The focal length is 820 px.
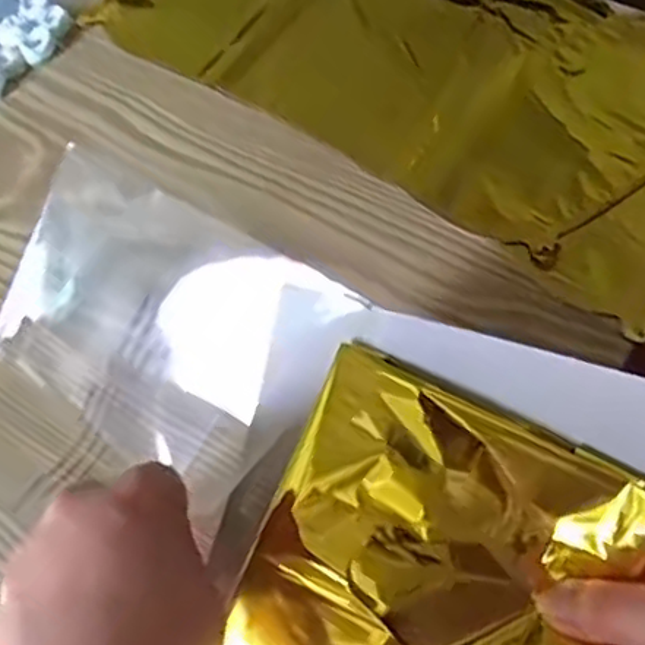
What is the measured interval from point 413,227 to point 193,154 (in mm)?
140

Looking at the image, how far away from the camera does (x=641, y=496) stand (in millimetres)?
296

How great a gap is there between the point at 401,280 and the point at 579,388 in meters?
0.136

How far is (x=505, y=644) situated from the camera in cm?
30.5

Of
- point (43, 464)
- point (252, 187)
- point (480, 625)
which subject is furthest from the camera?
point (252, 187)

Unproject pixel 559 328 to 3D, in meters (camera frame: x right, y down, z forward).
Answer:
(0.118, 0.003, 0.395)

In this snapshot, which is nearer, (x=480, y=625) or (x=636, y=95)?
(x=480, y=625)

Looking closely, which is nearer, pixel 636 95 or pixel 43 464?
pixel 43 464

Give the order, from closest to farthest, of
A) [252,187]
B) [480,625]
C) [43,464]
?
[480,625], [43,464], [252,187]

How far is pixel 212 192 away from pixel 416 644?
0.268m

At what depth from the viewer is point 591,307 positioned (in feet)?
1.313

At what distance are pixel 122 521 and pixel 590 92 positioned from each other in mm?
373

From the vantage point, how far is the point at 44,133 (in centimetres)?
50.1

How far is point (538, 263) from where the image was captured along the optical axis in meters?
0.419

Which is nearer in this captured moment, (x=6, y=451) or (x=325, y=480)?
(x=325, y=480)

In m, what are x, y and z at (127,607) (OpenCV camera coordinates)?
(-0.056, 0.083, 0.247)

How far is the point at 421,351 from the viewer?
0.328 m

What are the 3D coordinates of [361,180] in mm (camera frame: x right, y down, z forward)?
(24, -80, 459)

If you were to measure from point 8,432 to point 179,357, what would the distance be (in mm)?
98

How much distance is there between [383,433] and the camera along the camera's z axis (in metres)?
0.327

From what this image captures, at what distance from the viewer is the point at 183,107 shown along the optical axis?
0.503 metres

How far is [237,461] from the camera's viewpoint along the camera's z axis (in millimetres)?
356

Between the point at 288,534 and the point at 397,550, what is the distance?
43 mm
